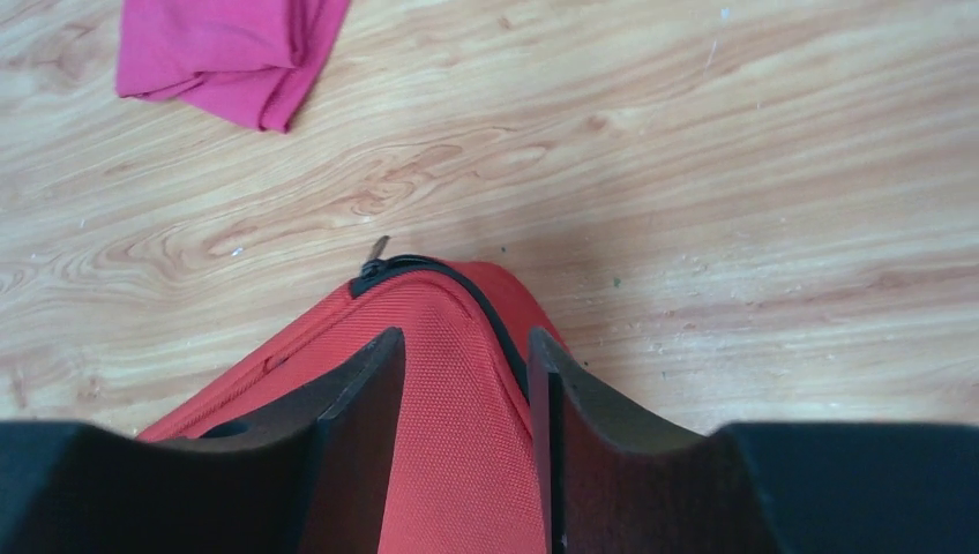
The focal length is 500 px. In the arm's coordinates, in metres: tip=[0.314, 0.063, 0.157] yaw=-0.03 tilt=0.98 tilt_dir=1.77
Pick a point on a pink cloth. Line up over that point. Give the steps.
Pink cloth: pixel (225, 54)
Spot straight below the gripper: (552, 327)
Error right in the image ≈ -0.207 m
Error up in the image ≈ 0.175 m
Image right, in the arm's axes = (cos(yaw), sin(yaw)) = (cos(-0.03), sin(-0.03)) = (1.000, -0.030)
Image up, in the arm's axes = (-sin(yaw), cos(yaw)) = (0.030, 1.000)
Move = error right × image right + error up × image up = -0.207 × (1.000, -0.030) + 0.175 × (0.030, 1.000) = (-0.202, 0.181) m
Target = tip + move = (0.314, 0.063) + (-0.202, 0.181) = (0.112, 0.244) m
Distance to move = √((-0.202)² + 0.181²) = 0.271 m
Lined up before the move (within 0.02 m)? 0.271 ≥ 0.02, so no
